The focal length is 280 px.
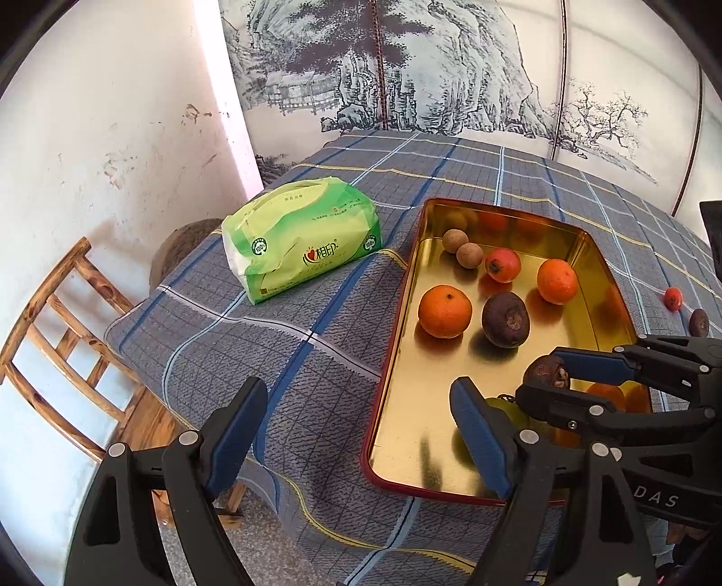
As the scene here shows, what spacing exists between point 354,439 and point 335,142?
0.60m

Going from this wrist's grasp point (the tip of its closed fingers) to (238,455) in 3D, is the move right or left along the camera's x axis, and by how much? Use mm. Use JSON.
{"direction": "left", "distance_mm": 40}

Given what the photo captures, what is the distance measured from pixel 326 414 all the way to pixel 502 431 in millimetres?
106

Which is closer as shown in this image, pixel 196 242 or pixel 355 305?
pixel 355 305

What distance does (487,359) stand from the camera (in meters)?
0.18

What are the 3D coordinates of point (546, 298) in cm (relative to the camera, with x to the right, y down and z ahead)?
(16.0, -0.7, 19.9)

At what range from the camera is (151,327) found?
22.9cm

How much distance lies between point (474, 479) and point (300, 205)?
0.24m

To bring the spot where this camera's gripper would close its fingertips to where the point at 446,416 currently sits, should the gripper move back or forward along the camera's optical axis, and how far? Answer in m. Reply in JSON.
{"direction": "forward", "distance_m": 0.029}

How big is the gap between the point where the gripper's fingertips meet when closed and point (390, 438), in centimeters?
5.3

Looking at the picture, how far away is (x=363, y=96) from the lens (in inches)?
24.25

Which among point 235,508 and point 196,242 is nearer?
point 235,508

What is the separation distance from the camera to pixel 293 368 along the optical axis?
16.8 centimetres

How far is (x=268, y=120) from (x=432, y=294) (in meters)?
0.89

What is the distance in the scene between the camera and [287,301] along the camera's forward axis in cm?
21.5

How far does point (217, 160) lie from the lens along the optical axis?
2.628 feet

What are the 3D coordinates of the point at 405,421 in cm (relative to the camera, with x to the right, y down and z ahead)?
(2.8, 7.1, 16.0)

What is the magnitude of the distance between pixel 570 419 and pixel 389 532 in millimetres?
112

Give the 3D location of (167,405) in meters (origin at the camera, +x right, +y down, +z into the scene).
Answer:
(-0.162, 0.084, 0.182)

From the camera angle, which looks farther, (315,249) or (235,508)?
(235,508)

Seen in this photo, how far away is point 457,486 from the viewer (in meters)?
0.13

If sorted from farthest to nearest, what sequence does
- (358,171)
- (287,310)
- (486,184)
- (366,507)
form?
(358,171)
(486,184)
(287,310)
(366,507)

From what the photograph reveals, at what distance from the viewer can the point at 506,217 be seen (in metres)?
0.23

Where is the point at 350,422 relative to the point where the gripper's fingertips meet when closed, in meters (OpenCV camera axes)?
(-0.005, 0.035, 0.026)

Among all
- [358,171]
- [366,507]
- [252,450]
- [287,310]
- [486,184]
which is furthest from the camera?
[358,171]

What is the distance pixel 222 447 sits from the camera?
0.224 ft

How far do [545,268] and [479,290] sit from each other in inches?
2.53
